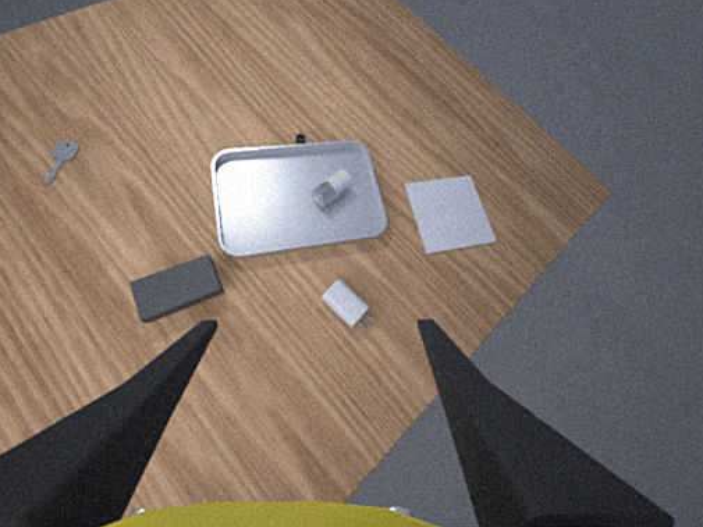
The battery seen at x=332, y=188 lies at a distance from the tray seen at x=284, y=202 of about 6 centimeters.
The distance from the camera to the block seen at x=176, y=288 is 34 centimeters.
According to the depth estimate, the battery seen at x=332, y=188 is 40 centimeters from the camera.
